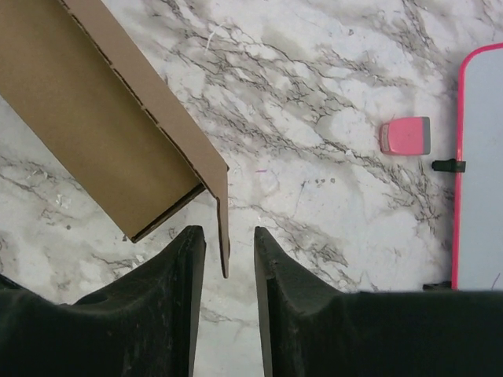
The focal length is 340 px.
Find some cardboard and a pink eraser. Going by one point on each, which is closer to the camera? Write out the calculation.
Cardboard: pixel (51, 49), depth ≈ 15.6 cm
Pink eraser: pixel (405, 131), depth ≈ 37.8 cm
Comparison: 15.6 < 37.8
Closer: cardboard
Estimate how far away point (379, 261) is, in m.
0.41
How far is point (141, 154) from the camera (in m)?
0.17
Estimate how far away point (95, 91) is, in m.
0.16
